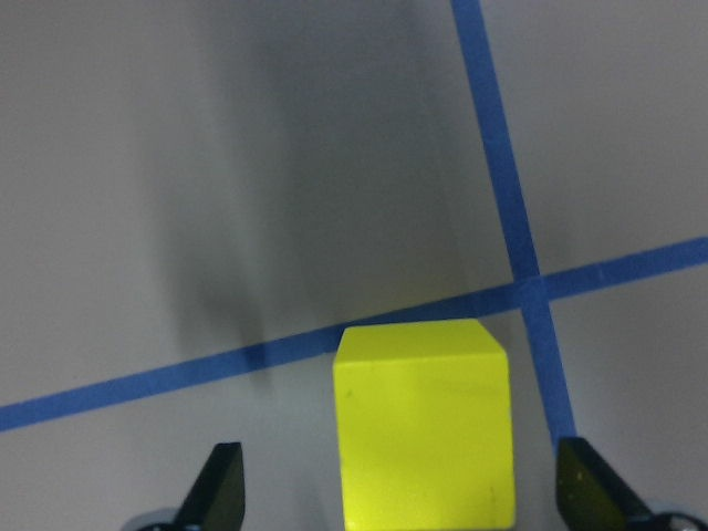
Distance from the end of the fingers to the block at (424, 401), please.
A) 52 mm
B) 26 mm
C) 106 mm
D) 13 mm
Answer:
B
